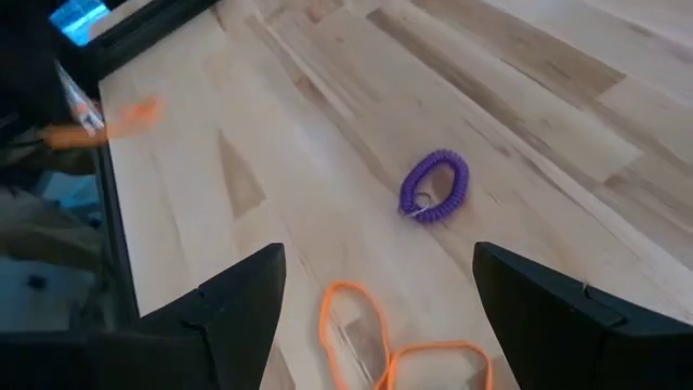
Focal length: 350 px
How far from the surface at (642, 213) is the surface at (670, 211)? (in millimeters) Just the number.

14

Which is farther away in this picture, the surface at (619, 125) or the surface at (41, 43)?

surface at (619, 125)

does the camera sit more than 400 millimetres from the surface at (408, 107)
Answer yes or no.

No.

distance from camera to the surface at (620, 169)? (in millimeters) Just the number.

218

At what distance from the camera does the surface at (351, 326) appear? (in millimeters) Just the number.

222

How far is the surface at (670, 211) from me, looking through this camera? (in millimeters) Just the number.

198

